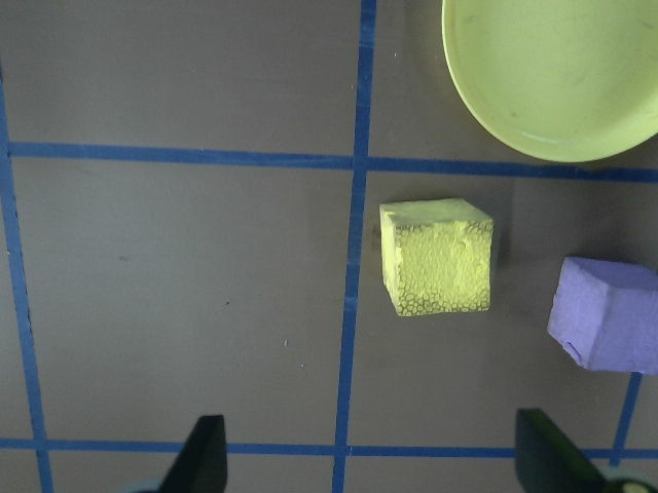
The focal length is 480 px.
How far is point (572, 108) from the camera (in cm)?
32.6
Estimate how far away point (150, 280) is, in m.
0.35
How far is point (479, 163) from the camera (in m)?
0.34
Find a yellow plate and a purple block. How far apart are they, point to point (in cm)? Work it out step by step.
Yellow plate: pixel (556, 76), depth ≈ 32.1 cm
Purple block: pixel (604, 313), depth ≈ 30.9 cm
Gap in the image plane ≈ 16.1 cm
Depth gap = 32.1 - 30.9 = 1.2 cm
Distance = √(gap in the image plane² + depth gap²) = √(16.1² + 1.2²) = 16.1 cm
